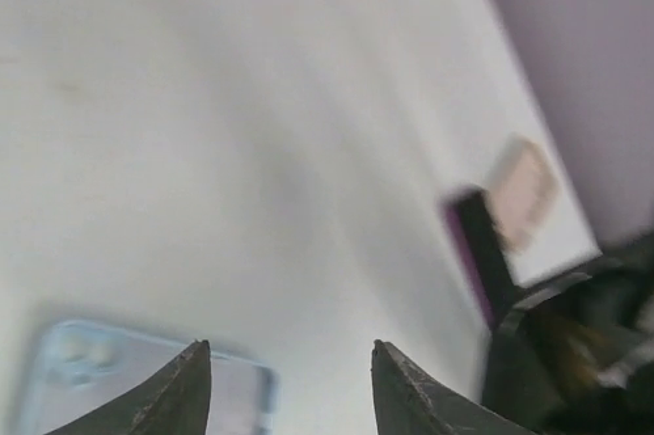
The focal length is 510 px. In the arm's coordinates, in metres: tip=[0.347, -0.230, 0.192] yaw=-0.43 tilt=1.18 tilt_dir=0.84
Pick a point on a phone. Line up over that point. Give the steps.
Phone: at (88, 363)
Spot straight below the gripper: (115, 368)
Gap right in the image ≈ -0.016 m
Gap up in the image ≈ 0.003 m
Image right, in the arm's axes = (cos(yaw), sin(yaw)) = (cos(-0.43), sin(-0.43)) = (0.909, -0.417)
Image up, in the arm's axes = (-sin(yaw), cos(yaw)) = (0.417, 0.909)
Move = gap right × image right + gap up × image up = -0.016 × (0.909, -0.417) + 0.003 × (0.417, 0.909) = (-0.013, 0.009) m
Goal = tip + move = (0.347, -0.230) + (-0.013, 0.009) = (0.334, -0.221) m
Length of the move = √((-0.013)² + 0.009²) = 0.016 m
Lined up before the move (within 0.02 m)? 0.016 < 0.02, so yes
